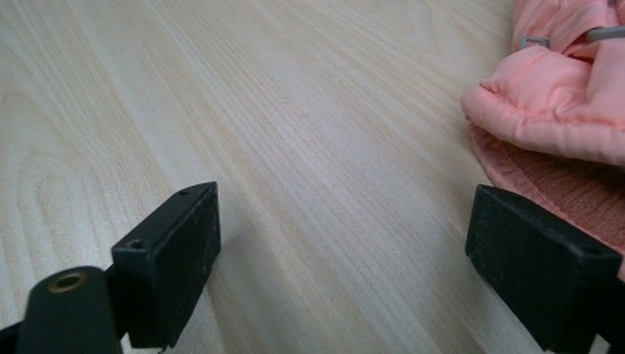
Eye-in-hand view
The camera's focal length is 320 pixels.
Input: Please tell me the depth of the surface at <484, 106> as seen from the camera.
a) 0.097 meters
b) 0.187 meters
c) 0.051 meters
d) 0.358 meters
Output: a) 0.097 meters
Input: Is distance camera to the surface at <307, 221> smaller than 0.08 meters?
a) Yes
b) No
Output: b) No
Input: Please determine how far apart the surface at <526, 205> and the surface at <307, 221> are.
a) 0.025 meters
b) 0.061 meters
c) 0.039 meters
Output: b) 0.061 meters
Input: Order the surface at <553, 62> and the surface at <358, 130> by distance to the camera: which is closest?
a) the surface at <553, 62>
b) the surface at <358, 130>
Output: a) the surface at <553, 62>
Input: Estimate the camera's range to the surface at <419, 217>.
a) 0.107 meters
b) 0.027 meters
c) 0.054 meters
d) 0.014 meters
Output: a) 0.107 meters
